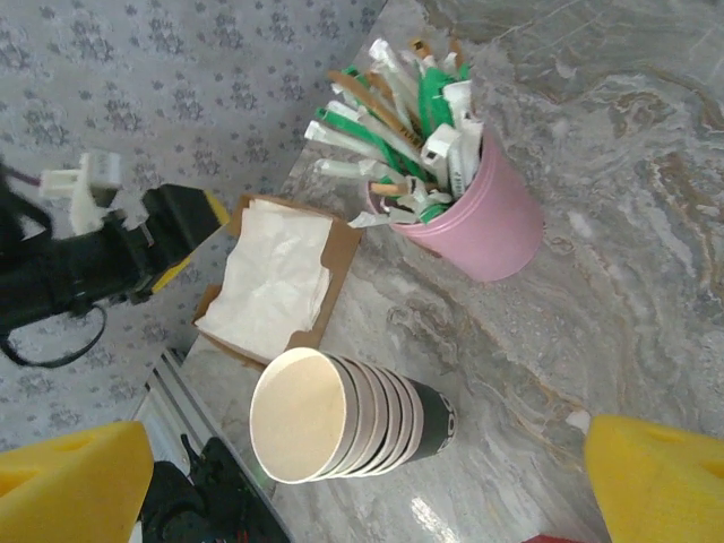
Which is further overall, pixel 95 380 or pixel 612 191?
pixel 95 380

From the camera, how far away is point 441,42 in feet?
1.93

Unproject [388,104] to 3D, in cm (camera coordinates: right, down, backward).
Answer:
(1.8, -12.3, -32.4)

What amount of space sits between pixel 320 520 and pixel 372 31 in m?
0.68

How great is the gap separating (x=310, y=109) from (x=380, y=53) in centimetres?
45.6

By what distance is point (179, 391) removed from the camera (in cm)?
70.3

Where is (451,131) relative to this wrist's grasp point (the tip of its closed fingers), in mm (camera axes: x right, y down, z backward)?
(51, -119, -169)

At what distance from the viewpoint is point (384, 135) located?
0.32 metres

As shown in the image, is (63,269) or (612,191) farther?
(612,191)

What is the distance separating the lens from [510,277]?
442 millimetres

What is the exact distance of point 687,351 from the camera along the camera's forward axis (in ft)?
1.12

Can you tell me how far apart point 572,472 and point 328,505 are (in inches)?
10.37

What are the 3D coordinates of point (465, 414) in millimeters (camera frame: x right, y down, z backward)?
(99, 139, -429)

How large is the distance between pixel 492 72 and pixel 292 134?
353 mm

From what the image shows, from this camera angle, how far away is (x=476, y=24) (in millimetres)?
562

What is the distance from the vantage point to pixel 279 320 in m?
0.56

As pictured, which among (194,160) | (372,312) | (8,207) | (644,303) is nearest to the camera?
(8,207)

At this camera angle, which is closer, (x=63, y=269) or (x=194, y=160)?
(x=63, y=269)

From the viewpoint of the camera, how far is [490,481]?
0.40 meters

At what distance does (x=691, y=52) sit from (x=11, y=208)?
22.54 inches

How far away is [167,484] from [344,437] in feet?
1.01

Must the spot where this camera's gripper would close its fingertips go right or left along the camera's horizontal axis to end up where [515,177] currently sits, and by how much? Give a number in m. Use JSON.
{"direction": "right", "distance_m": 0.130}

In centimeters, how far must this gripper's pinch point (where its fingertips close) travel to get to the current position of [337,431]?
29.8

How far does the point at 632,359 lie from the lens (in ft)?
1.19

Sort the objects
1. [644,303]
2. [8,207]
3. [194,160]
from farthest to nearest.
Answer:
[194,160] > [644,303] > [8,207]

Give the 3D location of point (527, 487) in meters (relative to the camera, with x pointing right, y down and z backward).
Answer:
(0.142, 0.186, -0.380)

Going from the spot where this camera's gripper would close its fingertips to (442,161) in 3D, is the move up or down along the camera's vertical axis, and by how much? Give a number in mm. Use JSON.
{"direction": "up", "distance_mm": 105}
